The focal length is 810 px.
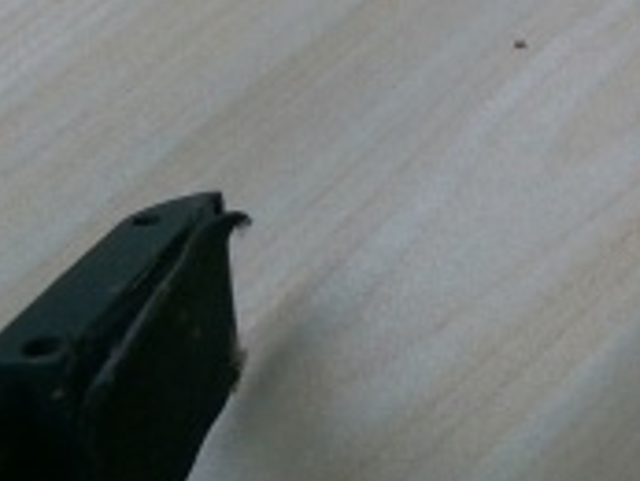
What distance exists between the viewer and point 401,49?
0.434 ft

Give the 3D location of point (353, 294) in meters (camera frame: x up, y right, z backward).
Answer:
(-0.008, 0.005, -0.120)

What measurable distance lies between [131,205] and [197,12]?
0.118ft

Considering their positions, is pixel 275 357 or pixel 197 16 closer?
pixel 275 357

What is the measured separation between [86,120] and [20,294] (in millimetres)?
29

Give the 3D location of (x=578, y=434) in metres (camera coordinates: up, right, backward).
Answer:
(-0.027, 0.035, -0.108)

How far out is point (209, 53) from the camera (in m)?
0.139

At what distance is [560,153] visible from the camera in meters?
0.121

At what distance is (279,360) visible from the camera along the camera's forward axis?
12.0 centimetres

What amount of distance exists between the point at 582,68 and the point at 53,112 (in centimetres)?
8.7

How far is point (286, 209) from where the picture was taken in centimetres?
12.7

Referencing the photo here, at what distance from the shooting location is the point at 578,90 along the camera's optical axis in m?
0.124

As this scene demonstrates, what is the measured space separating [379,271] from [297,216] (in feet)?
0.051

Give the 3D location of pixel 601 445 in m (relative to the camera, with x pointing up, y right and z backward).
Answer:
(-0.028, 0.038, -0.107)

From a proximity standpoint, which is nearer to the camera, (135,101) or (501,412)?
(501,412)

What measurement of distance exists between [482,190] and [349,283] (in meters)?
0.025

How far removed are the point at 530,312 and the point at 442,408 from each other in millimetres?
19

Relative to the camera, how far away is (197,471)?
0.117 meters

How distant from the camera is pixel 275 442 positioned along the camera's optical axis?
0.380ft

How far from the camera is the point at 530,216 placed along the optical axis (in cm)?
11.9
